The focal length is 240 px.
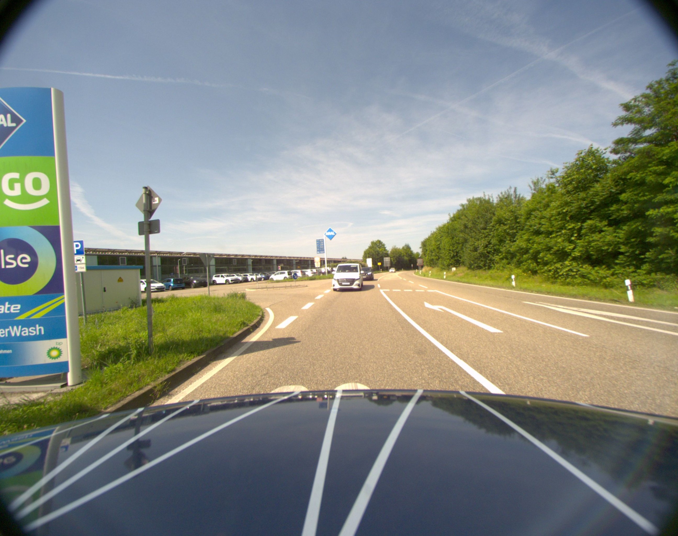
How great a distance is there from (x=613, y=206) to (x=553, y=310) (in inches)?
377

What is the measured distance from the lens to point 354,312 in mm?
8924

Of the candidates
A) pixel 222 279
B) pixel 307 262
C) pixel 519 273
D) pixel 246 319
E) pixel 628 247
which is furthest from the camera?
pixel 307 262

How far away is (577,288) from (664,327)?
796 cm

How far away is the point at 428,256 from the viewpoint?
56351 mm

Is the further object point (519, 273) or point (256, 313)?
point (519, 273)

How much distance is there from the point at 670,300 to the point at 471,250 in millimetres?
20444

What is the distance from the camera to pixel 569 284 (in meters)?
15.8

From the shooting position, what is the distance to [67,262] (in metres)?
3.11

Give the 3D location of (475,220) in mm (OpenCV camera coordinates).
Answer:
(16362, -6086, 28896)

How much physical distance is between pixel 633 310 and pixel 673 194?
579 centimetres

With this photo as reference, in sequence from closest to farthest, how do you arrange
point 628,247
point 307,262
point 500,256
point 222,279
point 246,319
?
point 246,319 < point 628,247 < point 500,256 < point 222,279 < point 307,262

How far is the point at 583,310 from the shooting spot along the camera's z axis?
918cm

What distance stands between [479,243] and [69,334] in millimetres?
31353

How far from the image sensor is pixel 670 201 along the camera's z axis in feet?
32.9

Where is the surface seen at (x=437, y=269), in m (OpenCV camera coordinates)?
(18.29, -0.15, 44.86)

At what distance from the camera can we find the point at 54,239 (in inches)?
118

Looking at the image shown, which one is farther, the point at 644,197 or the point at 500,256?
the point at 500,256

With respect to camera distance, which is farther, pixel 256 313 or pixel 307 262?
pixel 307 262

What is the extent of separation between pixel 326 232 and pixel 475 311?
31.0 meters

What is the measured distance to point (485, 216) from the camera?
27475mm

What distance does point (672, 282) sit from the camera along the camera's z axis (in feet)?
35.7

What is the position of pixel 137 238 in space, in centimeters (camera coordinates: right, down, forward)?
(-327, -53, 383)
